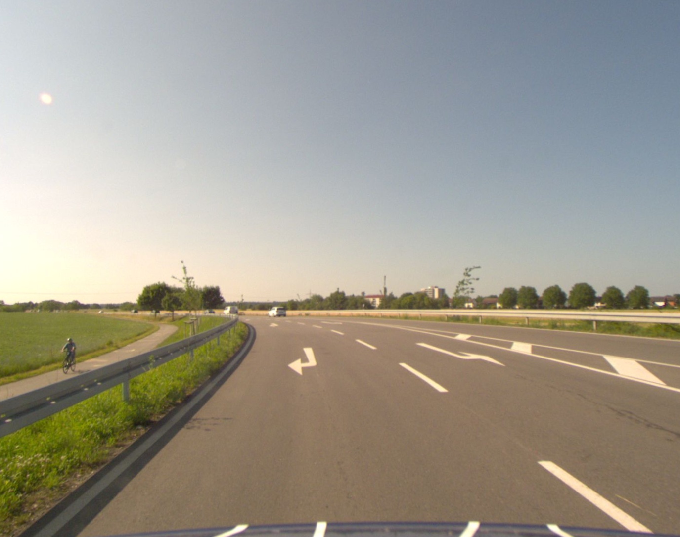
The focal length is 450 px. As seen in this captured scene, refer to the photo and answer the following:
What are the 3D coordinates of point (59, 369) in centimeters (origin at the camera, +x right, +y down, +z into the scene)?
(-1516, 543, 2341)

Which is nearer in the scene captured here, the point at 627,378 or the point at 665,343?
the point at 627,378

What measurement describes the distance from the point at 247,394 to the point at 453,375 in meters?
4.11

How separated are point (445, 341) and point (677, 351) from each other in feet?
20.4

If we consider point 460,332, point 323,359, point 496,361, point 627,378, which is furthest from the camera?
point 460,332

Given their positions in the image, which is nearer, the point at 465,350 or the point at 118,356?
the point at 465,350

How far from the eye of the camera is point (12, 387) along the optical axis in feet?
57.3

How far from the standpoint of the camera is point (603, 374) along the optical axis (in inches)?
343

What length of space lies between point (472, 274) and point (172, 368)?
96.0 feet

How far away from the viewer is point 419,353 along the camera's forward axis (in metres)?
12.4

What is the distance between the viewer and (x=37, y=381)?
751 inches

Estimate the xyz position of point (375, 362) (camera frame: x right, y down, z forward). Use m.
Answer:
(0.85, 2.31, 11.04)

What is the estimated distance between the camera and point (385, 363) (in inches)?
425

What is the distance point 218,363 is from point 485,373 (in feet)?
20.2

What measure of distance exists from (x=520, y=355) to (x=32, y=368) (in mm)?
23840

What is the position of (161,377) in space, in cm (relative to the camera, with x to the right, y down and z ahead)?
(-356, 215, 871)

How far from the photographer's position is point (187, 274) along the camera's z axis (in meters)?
32.5

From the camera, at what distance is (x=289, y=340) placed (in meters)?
17.4

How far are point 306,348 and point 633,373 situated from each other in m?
8.77

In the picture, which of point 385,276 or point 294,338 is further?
point 385,276

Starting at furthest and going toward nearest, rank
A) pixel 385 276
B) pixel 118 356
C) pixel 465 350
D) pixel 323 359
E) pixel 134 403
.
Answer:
pixel 385 276, pixel 118 356, pixel 465 350, pixel 323 359, pixel 134 403

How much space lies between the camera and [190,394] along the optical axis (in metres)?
7.72

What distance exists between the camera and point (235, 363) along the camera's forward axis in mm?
11524
